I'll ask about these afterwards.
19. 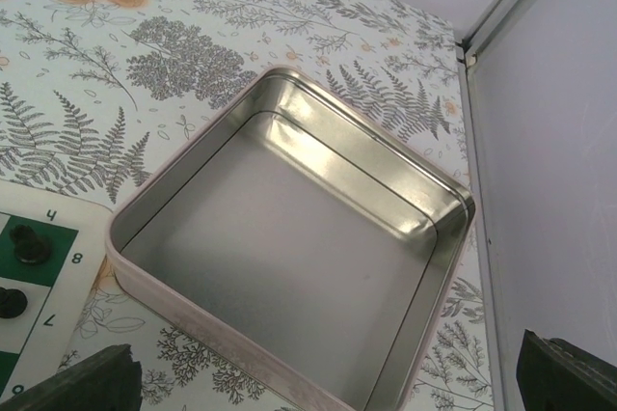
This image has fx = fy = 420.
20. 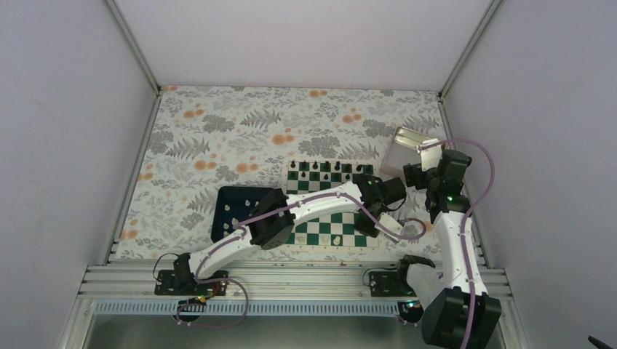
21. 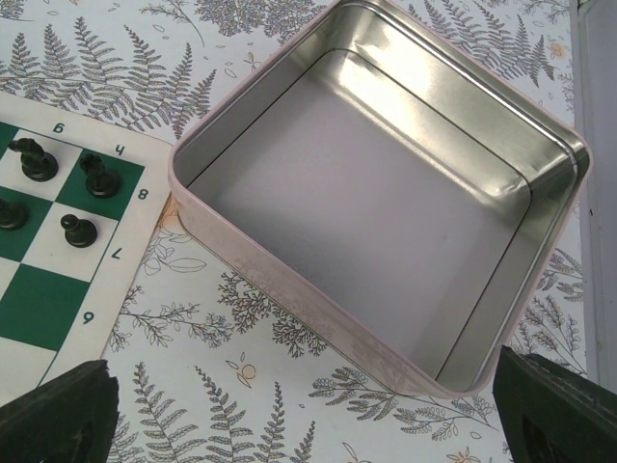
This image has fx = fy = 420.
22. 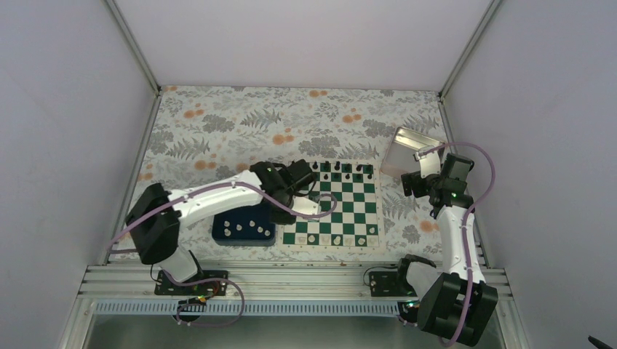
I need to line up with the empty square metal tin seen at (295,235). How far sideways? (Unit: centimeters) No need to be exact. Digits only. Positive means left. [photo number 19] 3
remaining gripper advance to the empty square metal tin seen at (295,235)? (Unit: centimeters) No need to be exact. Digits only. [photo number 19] 20
